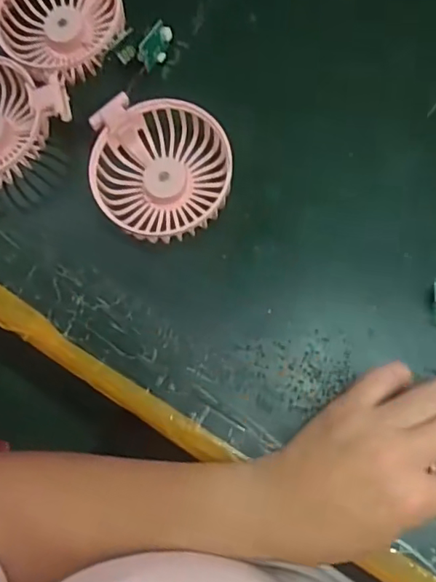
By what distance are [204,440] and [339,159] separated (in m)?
0.20

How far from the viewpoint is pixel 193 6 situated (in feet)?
1.38

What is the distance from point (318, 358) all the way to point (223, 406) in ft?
0.22

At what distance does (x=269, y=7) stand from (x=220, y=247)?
0.18 meters

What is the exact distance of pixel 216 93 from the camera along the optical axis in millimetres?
407

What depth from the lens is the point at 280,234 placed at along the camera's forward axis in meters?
0.38

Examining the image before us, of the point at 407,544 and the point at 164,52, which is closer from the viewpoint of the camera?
the point at 407,544

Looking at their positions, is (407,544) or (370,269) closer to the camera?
(407,544)

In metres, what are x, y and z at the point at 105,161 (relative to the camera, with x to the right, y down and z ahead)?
(-0.074, -0.085, 0.381)

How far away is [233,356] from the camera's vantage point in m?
0.36

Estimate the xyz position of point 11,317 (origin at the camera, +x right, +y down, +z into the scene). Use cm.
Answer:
(-14.1, 1.9, 38.3)

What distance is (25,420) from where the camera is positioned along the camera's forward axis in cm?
137.0

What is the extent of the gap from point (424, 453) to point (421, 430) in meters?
0.01

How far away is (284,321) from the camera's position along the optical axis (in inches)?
14.44

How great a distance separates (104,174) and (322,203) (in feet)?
0.48

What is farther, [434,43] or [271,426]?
[434,43]

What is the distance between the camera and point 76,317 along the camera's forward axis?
0.38m

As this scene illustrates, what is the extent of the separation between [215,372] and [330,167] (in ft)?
0.51

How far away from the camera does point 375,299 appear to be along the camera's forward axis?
364mm

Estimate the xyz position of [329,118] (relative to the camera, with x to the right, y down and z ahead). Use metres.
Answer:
(0.075, -0.116, 0.397)

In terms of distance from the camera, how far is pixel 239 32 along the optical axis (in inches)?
16.37

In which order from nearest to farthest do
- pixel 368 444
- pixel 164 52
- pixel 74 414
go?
pixel 368 444
pixel 164 52
pixel 74 414

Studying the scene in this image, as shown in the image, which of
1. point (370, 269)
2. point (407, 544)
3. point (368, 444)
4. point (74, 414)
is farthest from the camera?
point (74, 414)
